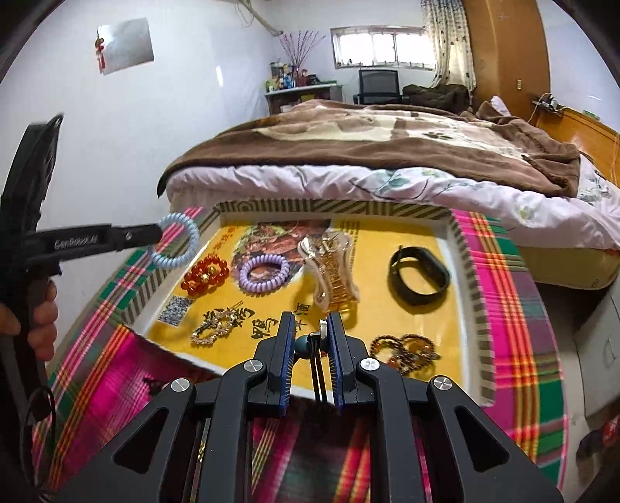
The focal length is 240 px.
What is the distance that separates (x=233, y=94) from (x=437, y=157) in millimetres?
1924

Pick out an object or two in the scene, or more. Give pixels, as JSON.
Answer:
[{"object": "plaid tabletop", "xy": [515, 308]}]

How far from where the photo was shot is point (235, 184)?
25.78 inches

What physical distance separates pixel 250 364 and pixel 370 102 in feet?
8.905

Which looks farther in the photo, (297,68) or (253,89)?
(297,68)

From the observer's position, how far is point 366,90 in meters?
2.039

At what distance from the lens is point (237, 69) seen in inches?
64.00

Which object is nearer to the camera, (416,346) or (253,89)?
(416,346)

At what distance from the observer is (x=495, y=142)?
0.820 m

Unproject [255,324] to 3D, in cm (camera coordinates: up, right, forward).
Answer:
(-5.8, -4.8, 20.6)

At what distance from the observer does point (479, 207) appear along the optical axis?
0.436 m

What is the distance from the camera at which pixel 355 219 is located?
0.983 ft

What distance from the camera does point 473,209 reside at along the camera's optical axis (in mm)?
443

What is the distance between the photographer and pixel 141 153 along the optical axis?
3.572 ft

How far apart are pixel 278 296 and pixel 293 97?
268.9 centimetres

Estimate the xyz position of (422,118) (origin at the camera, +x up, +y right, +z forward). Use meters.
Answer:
(0.883, 0.714, 1.181)

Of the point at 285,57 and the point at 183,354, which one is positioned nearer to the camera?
the point at 183,354
